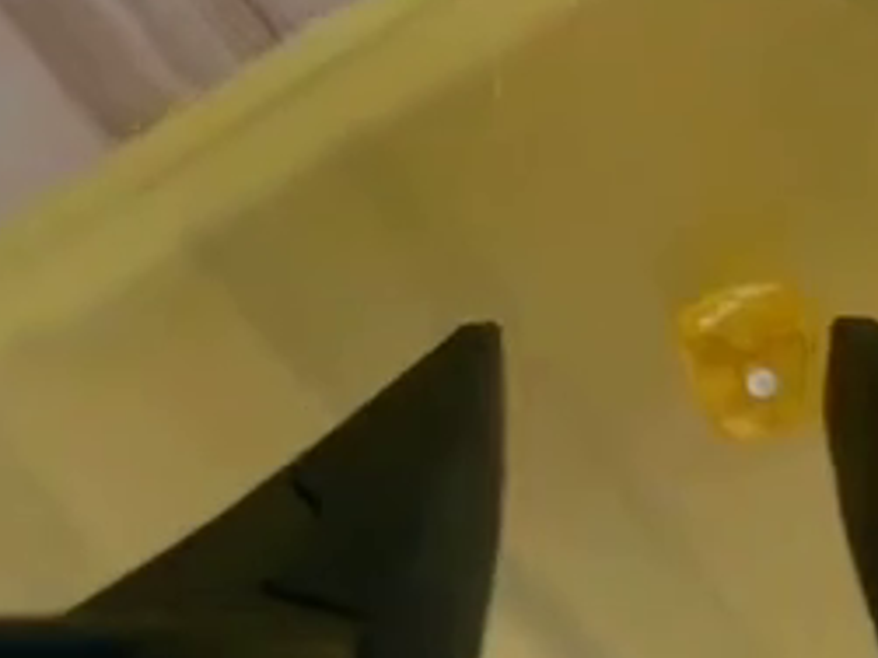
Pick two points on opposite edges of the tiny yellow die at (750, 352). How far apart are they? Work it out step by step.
Real size ~ 1.9 cm
Opposite edges: (739, 284), (765, 435)
Size in the image = sqrt((765 - 739)**2 + (435 - 284)**2) = 153 px
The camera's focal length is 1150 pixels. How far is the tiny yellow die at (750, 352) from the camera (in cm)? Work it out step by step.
Depth = focal length * real size / size in the image = 1150 * 1.9 / 153 = 14.3 cm
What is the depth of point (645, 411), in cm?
14.0
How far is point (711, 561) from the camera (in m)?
0.144
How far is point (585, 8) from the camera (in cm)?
13.1
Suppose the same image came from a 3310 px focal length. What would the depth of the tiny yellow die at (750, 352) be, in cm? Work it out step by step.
Depth = focal length * real size / size in the image = 3310 * 1.9 / 153 = 41.1 cm
